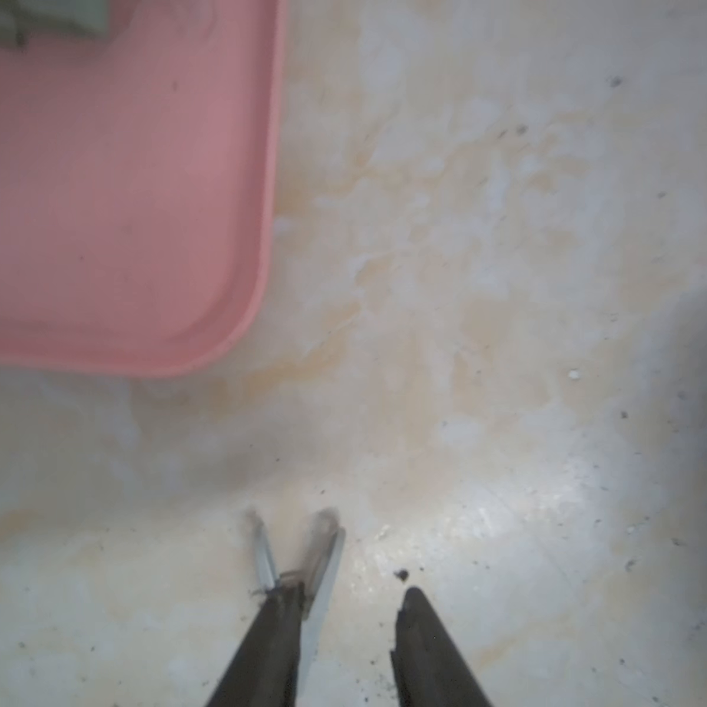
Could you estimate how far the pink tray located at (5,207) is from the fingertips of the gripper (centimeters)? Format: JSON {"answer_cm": 13.8}
